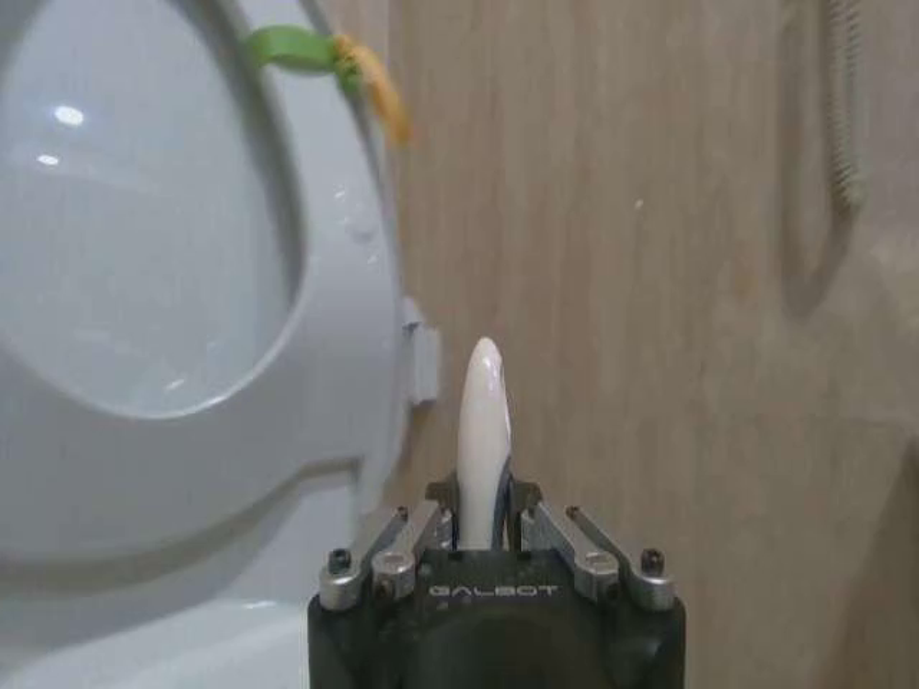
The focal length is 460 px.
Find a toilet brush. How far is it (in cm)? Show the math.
Pixel: (484, 422)
Edges: (458, 442), (511, 445)
Size in pixels = √((511 - 458)² + (445 - 442)²) = 53 px
Actual size ≈ 2.2 cm
Depth = focal length · actual size / size in pixels = 460 · 2.2 / 53 = 19.1 cm
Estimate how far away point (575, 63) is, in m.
0.635
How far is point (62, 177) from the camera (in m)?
0.295
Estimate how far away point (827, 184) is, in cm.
44.4
